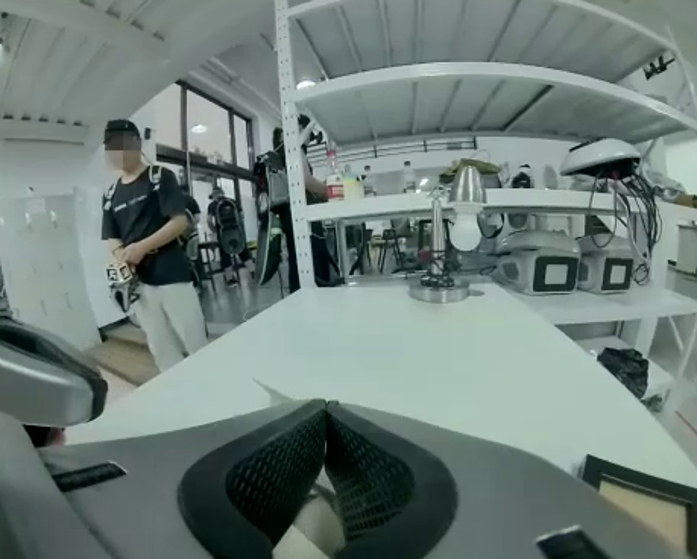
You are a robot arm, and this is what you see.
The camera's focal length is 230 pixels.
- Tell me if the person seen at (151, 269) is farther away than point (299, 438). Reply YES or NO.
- YES
